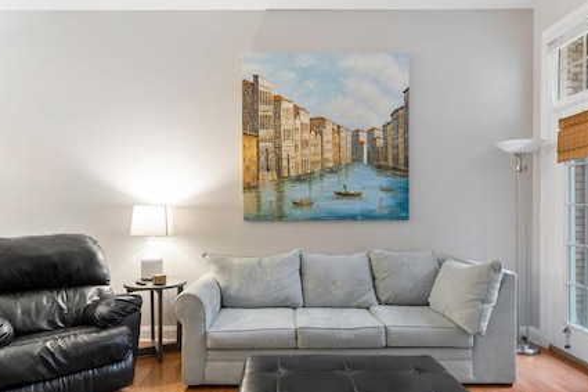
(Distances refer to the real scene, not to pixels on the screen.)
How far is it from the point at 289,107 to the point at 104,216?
1940mm

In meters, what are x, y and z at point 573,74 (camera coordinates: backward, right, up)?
(-3.58, 2.28, 0.99)

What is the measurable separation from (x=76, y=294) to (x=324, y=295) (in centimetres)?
184

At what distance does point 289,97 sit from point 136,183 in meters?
1.58

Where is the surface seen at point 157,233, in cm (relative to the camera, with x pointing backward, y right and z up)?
(-355, -113, -31)

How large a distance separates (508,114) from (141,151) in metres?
3.33

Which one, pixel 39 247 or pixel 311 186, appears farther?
pixel 311 186

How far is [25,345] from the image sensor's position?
8.05ft

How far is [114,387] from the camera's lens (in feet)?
8.88

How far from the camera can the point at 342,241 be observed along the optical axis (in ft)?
12.9

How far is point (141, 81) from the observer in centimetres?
390

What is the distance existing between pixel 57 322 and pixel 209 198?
5.03ft

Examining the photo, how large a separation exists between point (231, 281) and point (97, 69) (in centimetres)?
227

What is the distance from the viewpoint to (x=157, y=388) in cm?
293

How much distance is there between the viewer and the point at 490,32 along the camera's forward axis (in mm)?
3959

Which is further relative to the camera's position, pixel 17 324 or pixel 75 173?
pixel 75 173

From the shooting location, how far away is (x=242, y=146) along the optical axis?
3897 millimetres

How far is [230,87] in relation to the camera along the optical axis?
391 centimetres

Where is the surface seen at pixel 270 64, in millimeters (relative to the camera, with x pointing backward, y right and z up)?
(-3874, -213, 1170)

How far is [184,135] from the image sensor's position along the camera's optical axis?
391 cm
